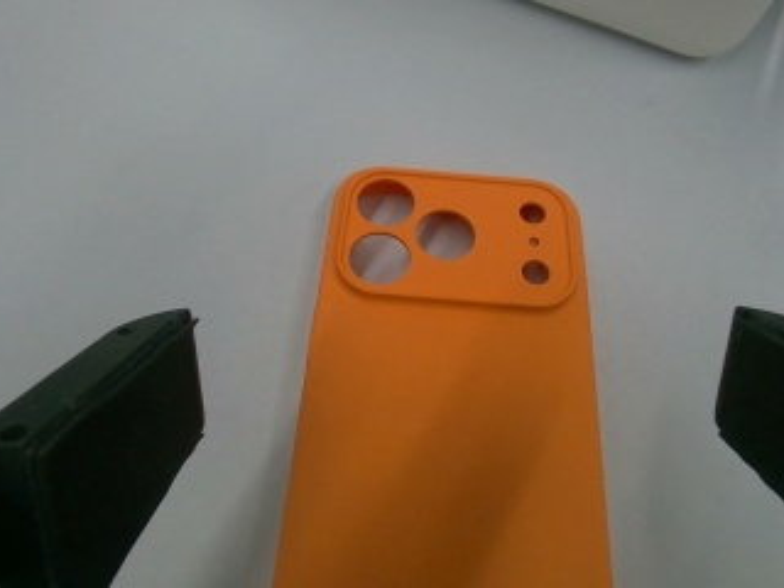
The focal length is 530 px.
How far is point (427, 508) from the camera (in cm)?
12.2
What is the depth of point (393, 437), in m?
0.129
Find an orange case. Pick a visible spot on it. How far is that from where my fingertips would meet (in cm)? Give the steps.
Where the fingertips would meet: at (447, 329), depth ≈ 11.4 cm
Orange case: at (447, 496), depth ≈ 12.4 cm
Forward = object depth - fingertip depth = 12.4 - 11.4 = 1.0 cm
Right of the fingertips ≈ 0.1 cm
Down from the fingertips ≈ 4.0 cm
Straight-line distance = √(forward² + right² + down²) = √(1.0² + 0.1² + 4.0²) = 4.1 cm
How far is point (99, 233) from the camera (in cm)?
16.4
